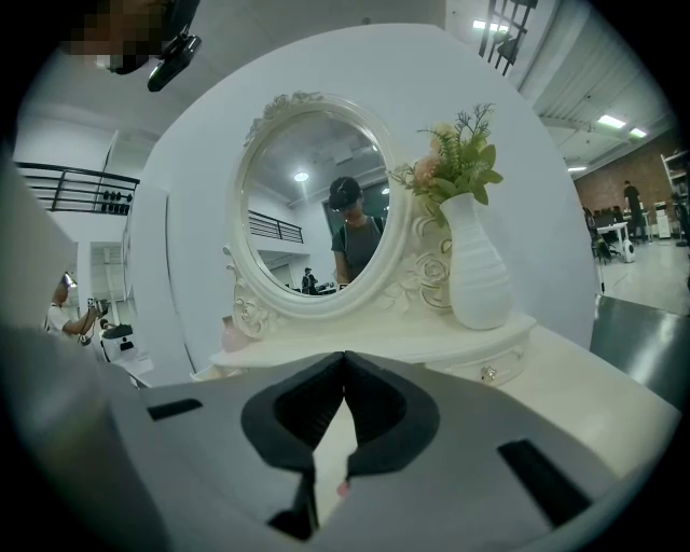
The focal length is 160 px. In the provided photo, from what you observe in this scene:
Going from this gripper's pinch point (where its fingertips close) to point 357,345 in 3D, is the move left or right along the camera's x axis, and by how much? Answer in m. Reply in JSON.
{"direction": "right", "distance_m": 0.034}

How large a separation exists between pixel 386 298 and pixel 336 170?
34.2cm

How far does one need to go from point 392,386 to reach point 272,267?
1.480ft

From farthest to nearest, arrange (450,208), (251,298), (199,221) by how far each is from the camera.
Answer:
1. (199,221)
2. (251,298)
3. (450,208)

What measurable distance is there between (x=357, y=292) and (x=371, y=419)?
0.269 meters

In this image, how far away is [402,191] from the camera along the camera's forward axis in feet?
0.989

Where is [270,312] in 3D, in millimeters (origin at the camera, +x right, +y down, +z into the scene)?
(-208, 109, 434)

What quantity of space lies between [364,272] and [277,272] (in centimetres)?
25.4

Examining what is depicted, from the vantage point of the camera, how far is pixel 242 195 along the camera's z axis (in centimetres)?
46.2

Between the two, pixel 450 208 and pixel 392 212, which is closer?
pixel 450 208

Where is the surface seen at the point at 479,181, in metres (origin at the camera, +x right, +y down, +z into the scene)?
(0.201, -0.136, 0.180)

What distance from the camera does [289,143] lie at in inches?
16.66

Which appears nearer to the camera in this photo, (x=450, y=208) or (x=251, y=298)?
(x=450, y=208)

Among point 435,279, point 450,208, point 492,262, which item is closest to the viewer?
point 492,262

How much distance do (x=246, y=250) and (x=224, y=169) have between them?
0.377 meters

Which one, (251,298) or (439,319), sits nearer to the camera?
(439,319)

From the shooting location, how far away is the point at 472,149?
156mm

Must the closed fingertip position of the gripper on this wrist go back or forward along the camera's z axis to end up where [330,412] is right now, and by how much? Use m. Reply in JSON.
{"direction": "back", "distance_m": 0.022}

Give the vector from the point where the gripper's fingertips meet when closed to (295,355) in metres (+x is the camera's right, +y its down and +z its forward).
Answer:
(-0.089, 0.114, 0.199)

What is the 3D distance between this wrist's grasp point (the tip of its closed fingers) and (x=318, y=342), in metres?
0.279

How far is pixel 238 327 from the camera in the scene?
0.442 m

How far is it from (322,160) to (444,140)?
1.081ft

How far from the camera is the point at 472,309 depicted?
20.1 centimetres

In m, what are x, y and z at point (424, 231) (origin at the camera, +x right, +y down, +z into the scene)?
(0.160, -0.084, 0.297)

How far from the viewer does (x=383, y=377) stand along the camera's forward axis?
0.071 m

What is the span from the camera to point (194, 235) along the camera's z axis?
0.615 metres

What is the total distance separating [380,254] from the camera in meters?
0.323
